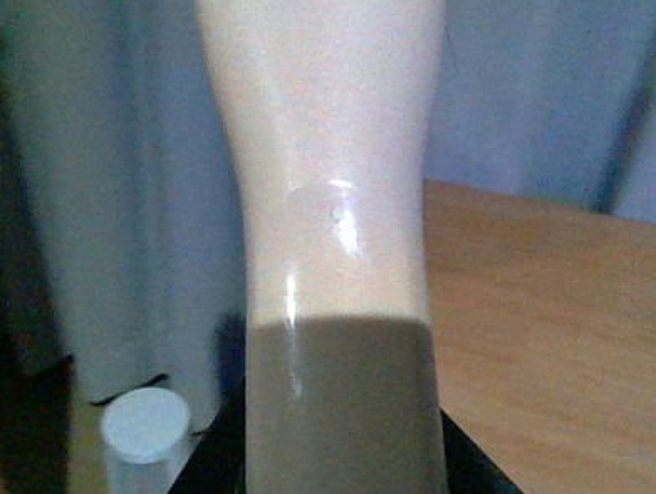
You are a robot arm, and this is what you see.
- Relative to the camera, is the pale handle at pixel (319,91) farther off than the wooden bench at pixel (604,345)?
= No.
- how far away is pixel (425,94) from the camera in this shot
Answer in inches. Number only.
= 3.6
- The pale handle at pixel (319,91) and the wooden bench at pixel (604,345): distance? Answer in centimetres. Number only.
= 50.3
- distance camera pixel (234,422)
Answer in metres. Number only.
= 0.084
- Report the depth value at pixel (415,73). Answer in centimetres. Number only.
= 9.0
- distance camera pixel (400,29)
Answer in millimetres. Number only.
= 89
